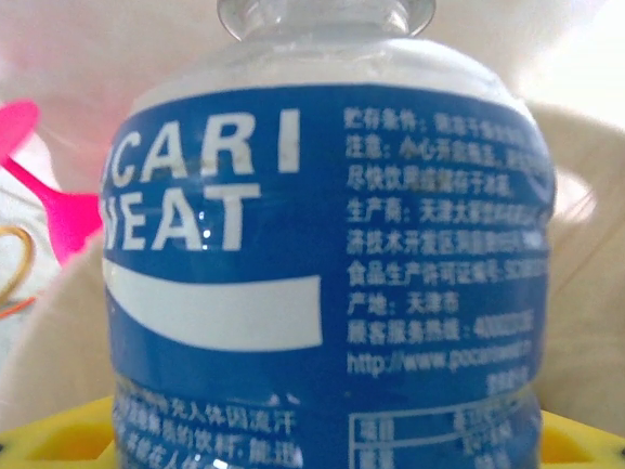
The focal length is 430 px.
Give me the range from the camera to the blue-labelled bottle near (322, 269).
5.0 centimeters

Does the spot at (601, 355) sit beyond the 30 centimeters mark from the camera?
no

From where this photo was taken, how far away is the spot at (425, 160)?
5.4 centimeters

Taking the spot at (447, 458) as the closer one, how much farther is the spot at (63, 121)?
25.7 centimeters

I want to know how far the spot at (559, 454) is from the camera.
7.0 centimeters

